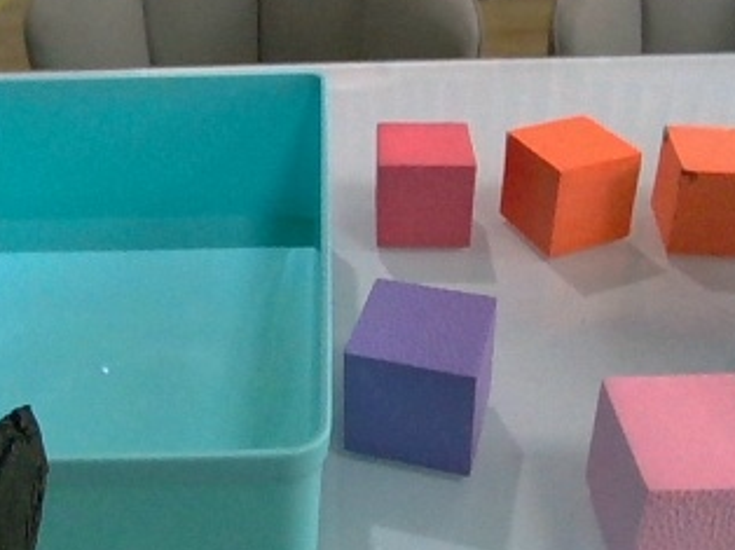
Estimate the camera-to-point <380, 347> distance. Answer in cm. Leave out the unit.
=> 40.2
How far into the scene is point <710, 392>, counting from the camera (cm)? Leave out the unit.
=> 38.2
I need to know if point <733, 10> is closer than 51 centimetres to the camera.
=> Nope.
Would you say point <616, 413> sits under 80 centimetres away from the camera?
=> Yep.
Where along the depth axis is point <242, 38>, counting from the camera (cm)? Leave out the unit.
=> 102.6
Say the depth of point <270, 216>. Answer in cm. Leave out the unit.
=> 59.5
